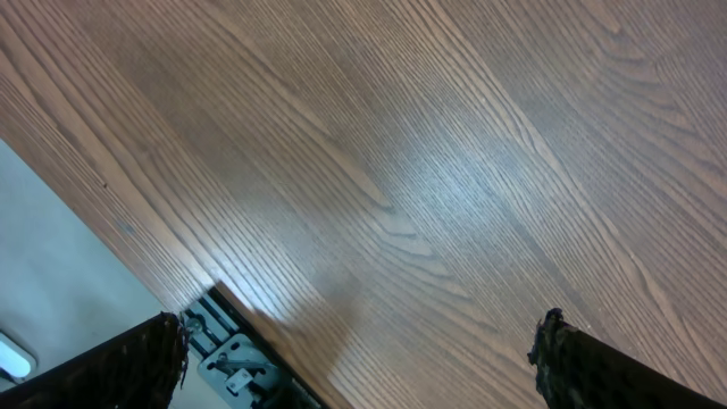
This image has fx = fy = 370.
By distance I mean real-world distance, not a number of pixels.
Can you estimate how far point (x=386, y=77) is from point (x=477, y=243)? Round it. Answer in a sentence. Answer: The distance is about 20 cm.
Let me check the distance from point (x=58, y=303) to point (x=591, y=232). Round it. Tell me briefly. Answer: Just about 59 cm.
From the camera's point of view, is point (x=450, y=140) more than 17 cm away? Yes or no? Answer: Yes.
